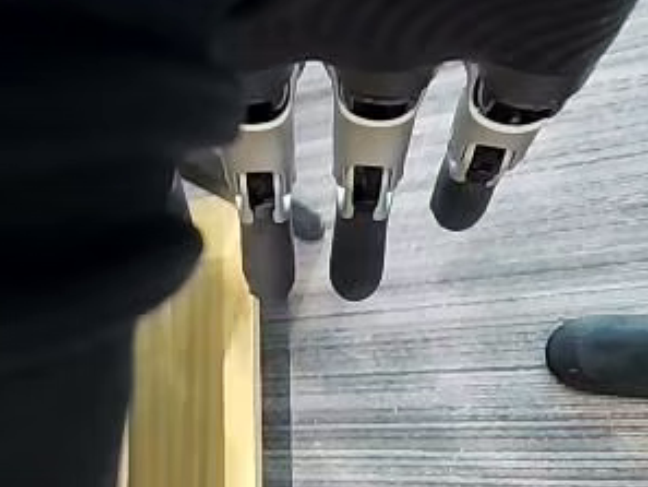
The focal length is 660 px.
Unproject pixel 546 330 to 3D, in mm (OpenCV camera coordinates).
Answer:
(183, 72, 536)

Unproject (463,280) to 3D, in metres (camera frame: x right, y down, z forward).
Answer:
(0.122, 0.033, 0.571)

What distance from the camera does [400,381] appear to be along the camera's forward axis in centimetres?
58.0

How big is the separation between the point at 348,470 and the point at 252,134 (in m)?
0.51

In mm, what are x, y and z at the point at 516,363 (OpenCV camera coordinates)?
(160, 101, 542)

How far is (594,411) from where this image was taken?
0.51 metres

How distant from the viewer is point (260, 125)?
0.412ft

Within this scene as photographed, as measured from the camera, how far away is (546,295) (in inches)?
21.28

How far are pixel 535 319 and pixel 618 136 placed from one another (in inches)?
6.32

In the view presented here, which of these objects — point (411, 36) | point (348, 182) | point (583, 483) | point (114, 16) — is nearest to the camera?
point (114, 16)

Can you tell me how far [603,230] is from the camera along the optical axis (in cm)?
53.2

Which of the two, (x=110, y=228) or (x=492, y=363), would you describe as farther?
(x=492, y=363)

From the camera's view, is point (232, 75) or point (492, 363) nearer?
point (232, 75)

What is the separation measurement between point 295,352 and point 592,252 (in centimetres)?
28.0

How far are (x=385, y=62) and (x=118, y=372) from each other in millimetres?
47

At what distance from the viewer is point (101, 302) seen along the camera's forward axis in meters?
0.05

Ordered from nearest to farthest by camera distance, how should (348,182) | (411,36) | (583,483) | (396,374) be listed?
(411,36), (348,182), (583,483), (396,374)

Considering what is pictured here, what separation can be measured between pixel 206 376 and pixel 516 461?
0.879ft

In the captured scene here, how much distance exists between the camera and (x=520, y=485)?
0.52 m

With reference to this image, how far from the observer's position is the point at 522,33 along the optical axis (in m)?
0.08

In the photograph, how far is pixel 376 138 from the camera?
0.13 m

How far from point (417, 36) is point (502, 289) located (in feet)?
1.66
